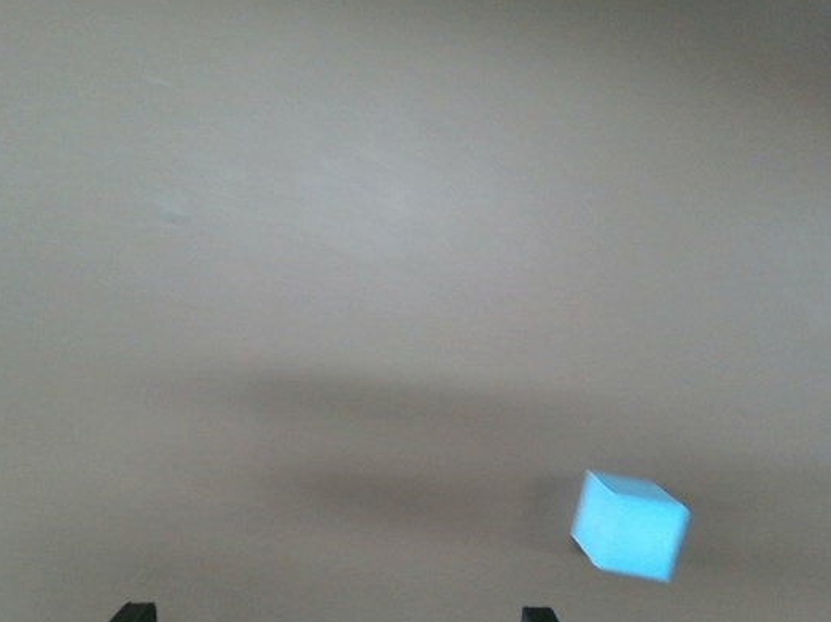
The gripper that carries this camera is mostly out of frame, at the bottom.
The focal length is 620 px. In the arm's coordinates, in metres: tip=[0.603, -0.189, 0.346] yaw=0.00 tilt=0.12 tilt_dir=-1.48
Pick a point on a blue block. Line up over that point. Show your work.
Blue block: at (628, 522)
Where the gripper would land: (363, 374)
Gap right in the picture ≈ 0.202 m
Gap up in the picture ≈ -0.108 m
Picture right, in the arm's axes = (cos(yaw), sin(yaw)) = (cos(0.00), sin(0.00)) = (1.000, 0.000)
Picture up, in the arm's axes = (-sin(yaw), cos(yaw)) = (0.000, 1.000)
Move = gap right * picture right + gap up * picture up = 0.202 * (1.000, 0.000) + (-0.108) * (0.000, 1.000) = (0.202, -0.108) m
New position = tip + move = (0.603, -0.189) + (0.202, -0.108) = (0.805, -0.297) m
Length of the move = sqrt(0.202^2 + (-0.108)^2) = 0.229 m
Lined up to begin with (within 0.02 m)? 0.229 >= 0.02, so no
